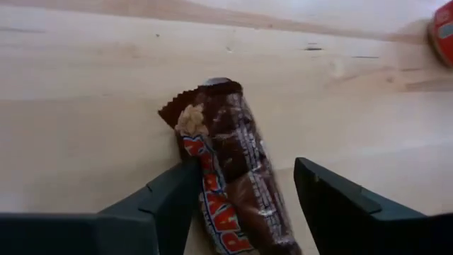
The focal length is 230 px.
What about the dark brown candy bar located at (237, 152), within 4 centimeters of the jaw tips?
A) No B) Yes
B

